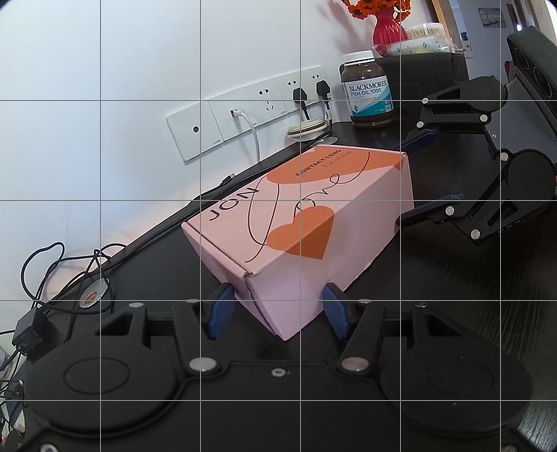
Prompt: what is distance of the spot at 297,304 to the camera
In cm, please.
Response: 15.3 cm

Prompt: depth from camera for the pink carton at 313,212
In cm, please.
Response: 16.4 cm

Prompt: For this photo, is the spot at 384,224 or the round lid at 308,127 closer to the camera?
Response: the spot at 384,224

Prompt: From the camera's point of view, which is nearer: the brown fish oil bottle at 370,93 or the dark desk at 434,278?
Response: the dark desk

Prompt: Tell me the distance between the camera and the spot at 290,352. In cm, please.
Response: 15.0 cm

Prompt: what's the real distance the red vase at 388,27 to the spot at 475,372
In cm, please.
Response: 80.5 cm

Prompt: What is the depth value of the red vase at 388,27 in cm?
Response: 52.1 cm

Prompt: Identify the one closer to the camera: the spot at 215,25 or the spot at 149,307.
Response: the spot at 149,307

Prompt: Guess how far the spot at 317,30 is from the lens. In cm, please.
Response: 53.9 cm

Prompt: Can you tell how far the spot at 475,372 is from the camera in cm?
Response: 4.5 cm

